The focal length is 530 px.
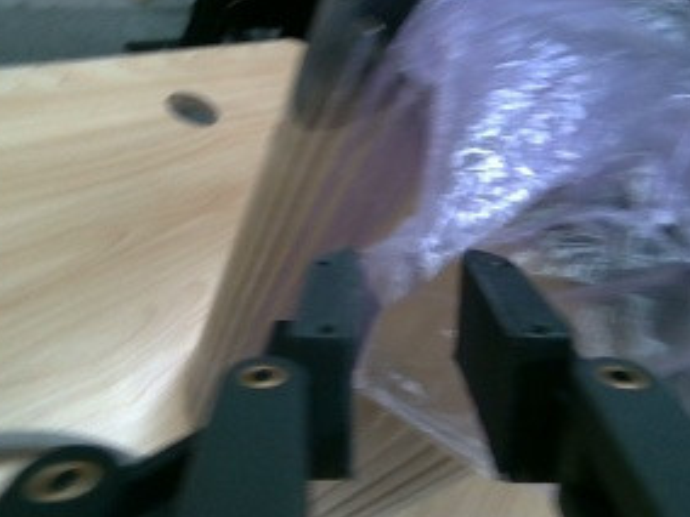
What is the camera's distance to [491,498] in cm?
36.4

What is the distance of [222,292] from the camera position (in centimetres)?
26.6

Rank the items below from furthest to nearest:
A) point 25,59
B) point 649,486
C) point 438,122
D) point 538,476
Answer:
point 25,59
point 438,122
point 538,476
point 649,486

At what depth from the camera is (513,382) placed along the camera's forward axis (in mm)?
77

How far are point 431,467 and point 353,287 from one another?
16.1 centimetres

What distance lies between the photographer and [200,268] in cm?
38.8

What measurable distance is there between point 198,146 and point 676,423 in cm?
46.6

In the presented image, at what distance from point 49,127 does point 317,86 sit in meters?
0.33

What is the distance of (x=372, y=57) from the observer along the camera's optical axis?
0.487ft

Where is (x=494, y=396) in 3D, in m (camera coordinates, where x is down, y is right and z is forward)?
(0.022, 0.024, 0.084)

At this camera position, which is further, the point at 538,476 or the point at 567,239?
the point at 567,239

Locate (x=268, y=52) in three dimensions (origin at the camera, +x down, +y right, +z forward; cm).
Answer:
(-25.2, -9.3, 64.9)

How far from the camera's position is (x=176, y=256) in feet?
1.26

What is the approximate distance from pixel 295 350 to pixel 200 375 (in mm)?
245

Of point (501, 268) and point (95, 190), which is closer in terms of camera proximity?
point (501, 268)

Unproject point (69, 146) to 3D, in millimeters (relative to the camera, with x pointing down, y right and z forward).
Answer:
(-85, -211, 409)

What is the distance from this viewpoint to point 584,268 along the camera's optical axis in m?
0.13

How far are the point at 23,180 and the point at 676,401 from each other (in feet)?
1.34

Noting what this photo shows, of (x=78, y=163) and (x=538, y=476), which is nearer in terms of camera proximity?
(x=538, y=476)

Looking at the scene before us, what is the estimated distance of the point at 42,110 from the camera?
0.42 metres

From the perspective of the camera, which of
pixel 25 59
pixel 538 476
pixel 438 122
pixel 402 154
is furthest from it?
pixel 25 59

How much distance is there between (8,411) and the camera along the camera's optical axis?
0.896ft
